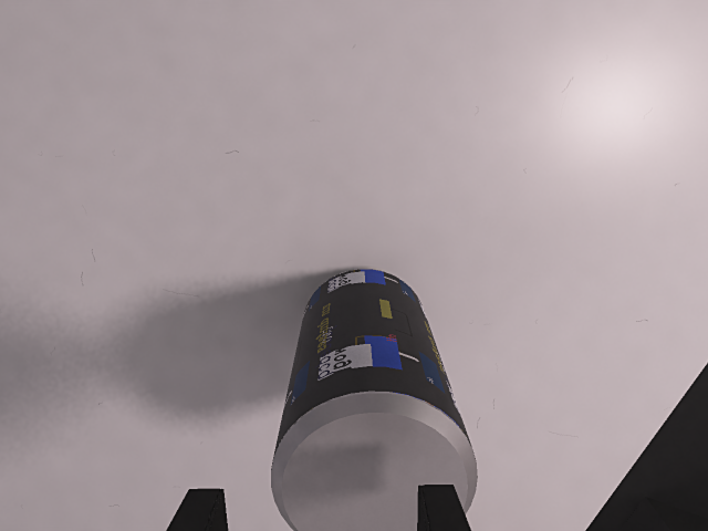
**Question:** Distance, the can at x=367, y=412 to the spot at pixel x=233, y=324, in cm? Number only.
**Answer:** 14

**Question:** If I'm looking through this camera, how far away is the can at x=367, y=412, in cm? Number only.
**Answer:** 15

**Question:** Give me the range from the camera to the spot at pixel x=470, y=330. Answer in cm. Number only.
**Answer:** 27

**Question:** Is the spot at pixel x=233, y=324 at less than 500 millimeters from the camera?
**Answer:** yes

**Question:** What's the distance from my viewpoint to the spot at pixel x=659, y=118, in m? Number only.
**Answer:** 0.24

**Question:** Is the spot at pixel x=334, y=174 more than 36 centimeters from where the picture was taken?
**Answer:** no

